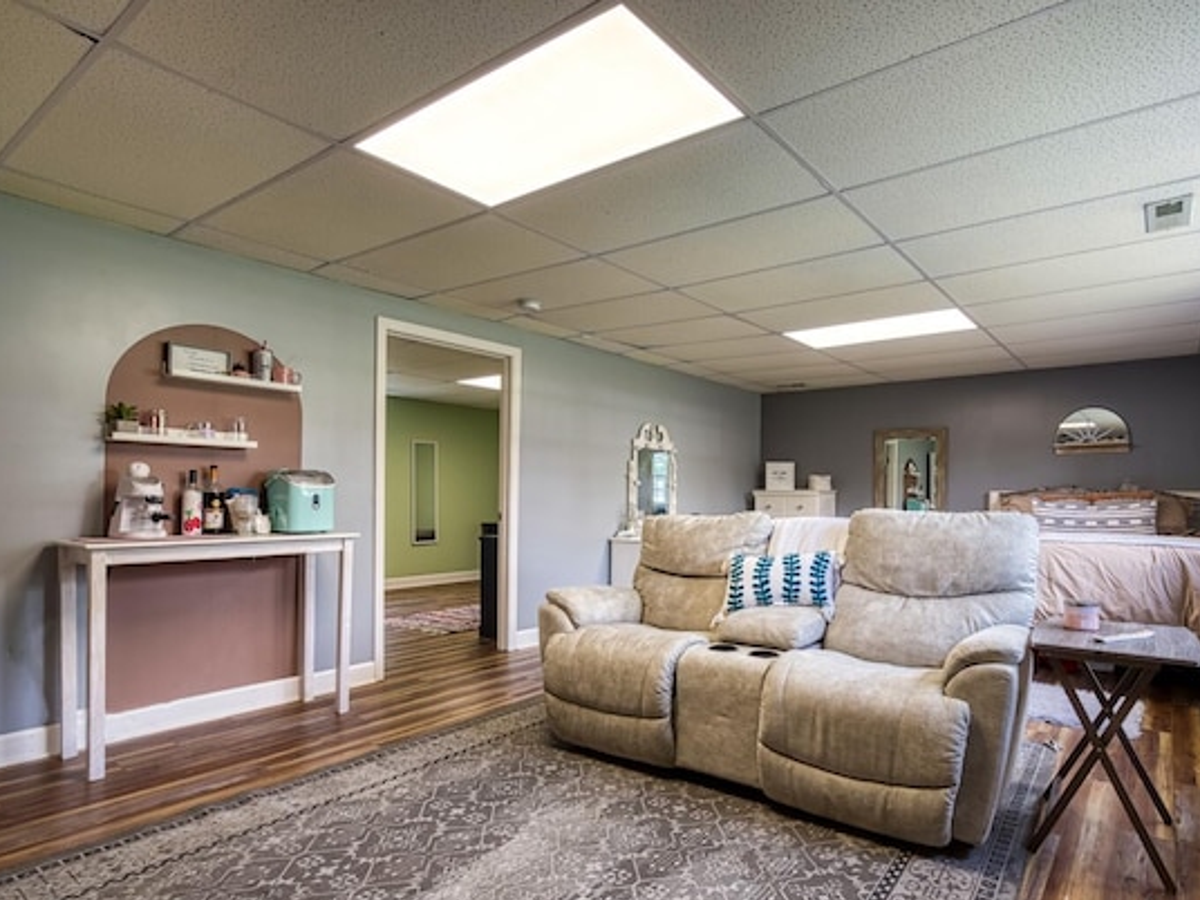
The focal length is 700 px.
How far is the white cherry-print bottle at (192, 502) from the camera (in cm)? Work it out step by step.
Edges: (191, 469), (191, 536)
True size: about 31.0 cm
Size in the image = 536 - 469 = 67 px
Distance from the camera = focal length * true size / size in the image = 700 * 31.0 / 67 = 323.9 cm
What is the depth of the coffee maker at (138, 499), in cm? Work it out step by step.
Edges: (138, 461), (138, 538)
True size: about 33.1 cm
Size in the image = 538 - 461 = 77 px
Distance from the camera = focal length * true size / size in the image = 700 * 33.1 / 77 = 300.9 cm
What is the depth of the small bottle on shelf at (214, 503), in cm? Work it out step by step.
Edges: (214, 464), (214, 533)
True size: about 33.4 cm
Size in the image = 533 - 464 = 69 px
Distance from the camera = focal length * true size / size in the image = 700 * 33.4 / 69 = 338.8 cm
